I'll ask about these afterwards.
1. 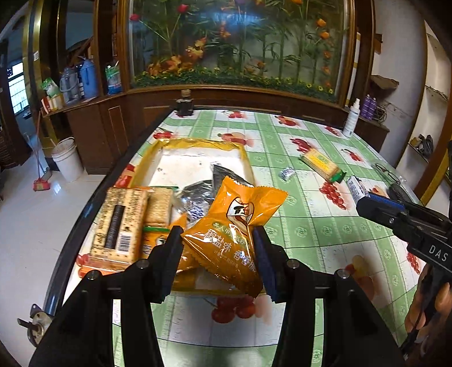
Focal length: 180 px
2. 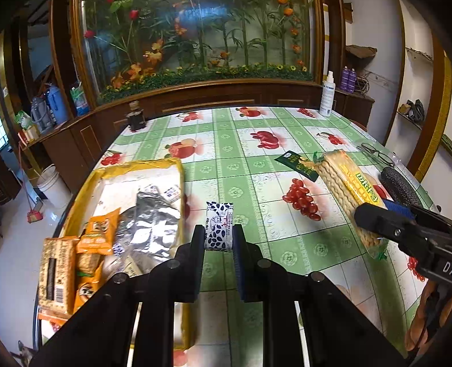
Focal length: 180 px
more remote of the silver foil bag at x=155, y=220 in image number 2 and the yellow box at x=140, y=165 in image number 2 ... the yellow box
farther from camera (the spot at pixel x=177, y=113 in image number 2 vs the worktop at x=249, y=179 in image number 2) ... the spot at pixel x=177, y=113 in image number 2
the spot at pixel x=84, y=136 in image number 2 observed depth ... 101.7 centimetres
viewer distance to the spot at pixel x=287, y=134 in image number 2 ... 43.6 centimetres
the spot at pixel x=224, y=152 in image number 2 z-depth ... 37.9 centimetres
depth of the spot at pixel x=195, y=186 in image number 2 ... 30.6 centimetres
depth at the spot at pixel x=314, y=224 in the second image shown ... 23.6 centimetres
